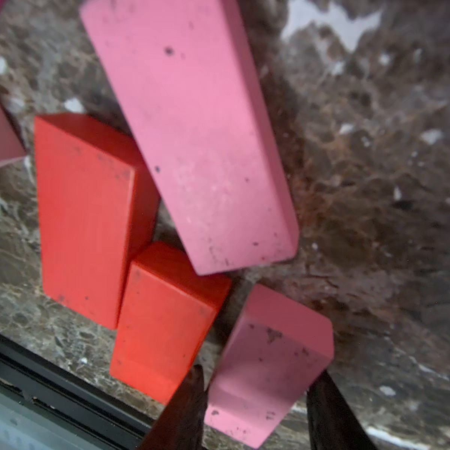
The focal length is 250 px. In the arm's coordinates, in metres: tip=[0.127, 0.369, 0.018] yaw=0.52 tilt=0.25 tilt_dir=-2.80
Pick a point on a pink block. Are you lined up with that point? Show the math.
Pink block: pixel (279, 349)
Going straight down, the gripper lands at: (256, 375)
Gap right in the picture ≈ 0.009 m
Gap up in the picture ≈ 0.025 m
Picture right, in the arm's axes = (cos(yaw), sin(yaw)) = (cos(0.52), sin(0.52)) = (0.868, 0.497)
Picture up, in the arm's axes = (-sin(yaw), cos(yaw)) = (-0.497, 0.868)
Move = gap right * picture right + gap up * picture up = 0.009 * (0.868, 0.497) + 0.025 * (-0.497, 0.868) = (-0.005, 0.026) m
Target = tip + move = (0.127, 0.369) + (-0.005, 0.026) = (0.122, 0.395) m
Distance to move = sqrt((-0.005)^2 + 0.026^2) = 0.026 m
Lined up (within 0.02 m)? 0.026 >= 0.02, so no
